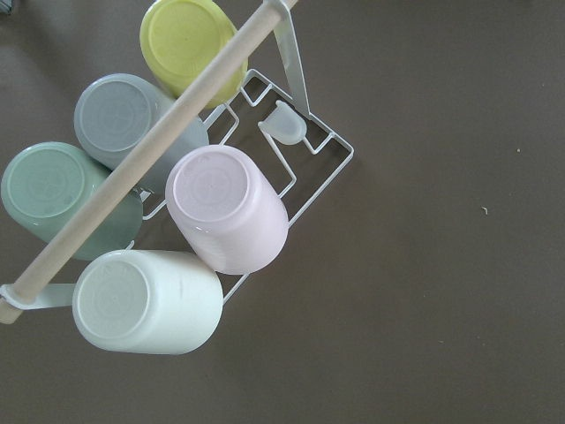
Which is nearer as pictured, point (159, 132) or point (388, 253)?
point (159, 132)

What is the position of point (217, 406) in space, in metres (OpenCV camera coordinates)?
(-0.060, 0.176, 0.376)

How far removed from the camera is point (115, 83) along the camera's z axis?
0.814 feet

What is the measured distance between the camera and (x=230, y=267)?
0.285 metres

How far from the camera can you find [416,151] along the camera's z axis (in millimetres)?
385

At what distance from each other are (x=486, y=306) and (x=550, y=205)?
0.352ft

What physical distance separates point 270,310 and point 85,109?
0.753 ft

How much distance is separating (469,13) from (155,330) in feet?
1.304

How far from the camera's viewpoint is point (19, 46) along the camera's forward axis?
1.469 feet

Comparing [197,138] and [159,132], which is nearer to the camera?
[159,132]

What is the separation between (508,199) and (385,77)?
160 mm

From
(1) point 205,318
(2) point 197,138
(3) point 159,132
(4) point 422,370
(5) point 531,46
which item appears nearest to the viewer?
(3) point 159,132

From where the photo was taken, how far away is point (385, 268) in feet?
1.227

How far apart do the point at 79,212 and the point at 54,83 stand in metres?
0.281

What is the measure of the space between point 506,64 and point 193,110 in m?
0.313

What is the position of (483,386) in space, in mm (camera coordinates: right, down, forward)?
(172, 148, 352)

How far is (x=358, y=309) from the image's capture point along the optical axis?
37.2 cm

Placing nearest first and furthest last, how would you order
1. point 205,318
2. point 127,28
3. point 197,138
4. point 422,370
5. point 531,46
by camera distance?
1. point 205,318
2. point 197,138
3. point 422,370
4. point 531,46
5. point 127,28

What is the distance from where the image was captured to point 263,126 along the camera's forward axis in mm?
241

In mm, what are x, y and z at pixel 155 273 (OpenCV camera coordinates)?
(-73, 34, 237)

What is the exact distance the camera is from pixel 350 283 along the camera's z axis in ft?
1.234

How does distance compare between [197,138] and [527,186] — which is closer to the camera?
[197,138]

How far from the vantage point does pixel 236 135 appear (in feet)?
1.329
